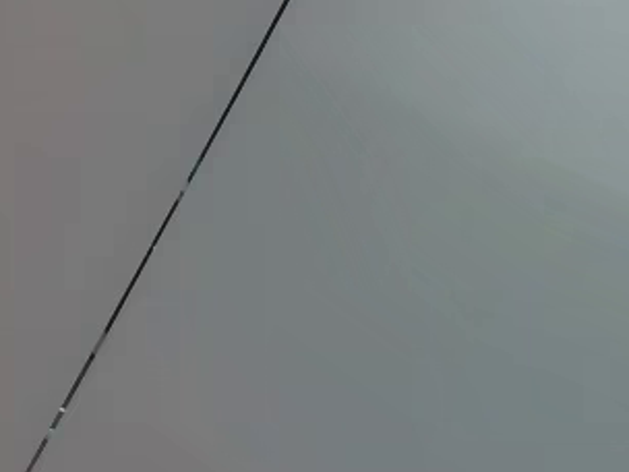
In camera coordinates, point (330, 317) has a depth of 0.842 metres.
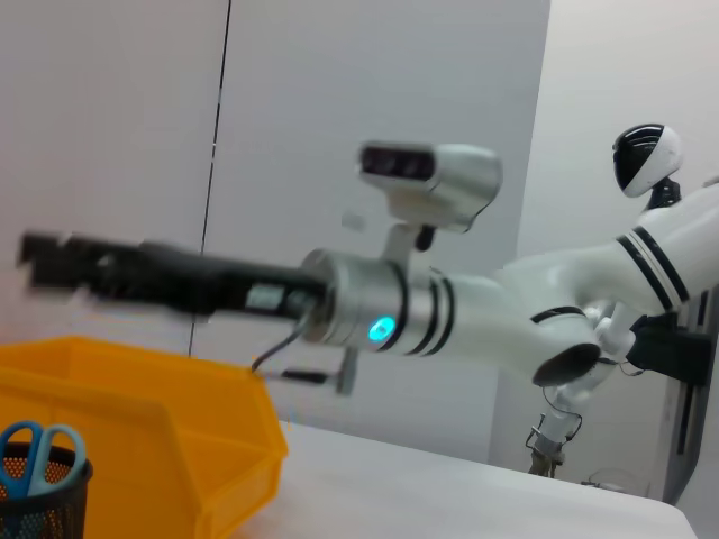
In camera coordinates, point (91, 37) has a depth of 0.630 metres.
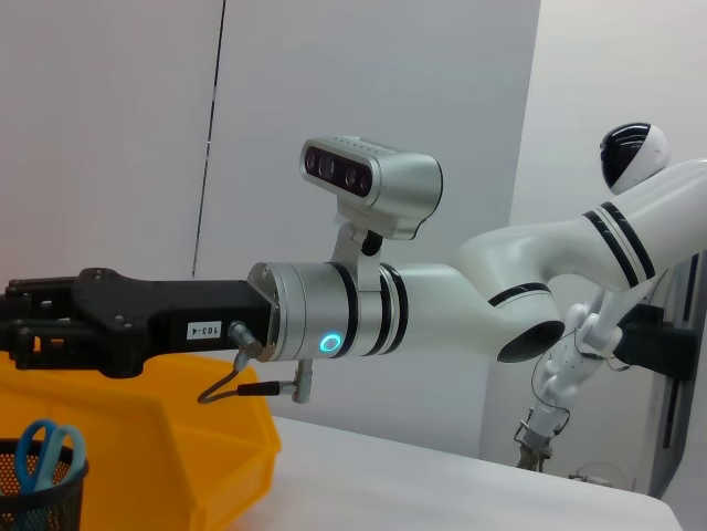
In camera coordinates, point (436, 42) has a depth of 0.837 metres.
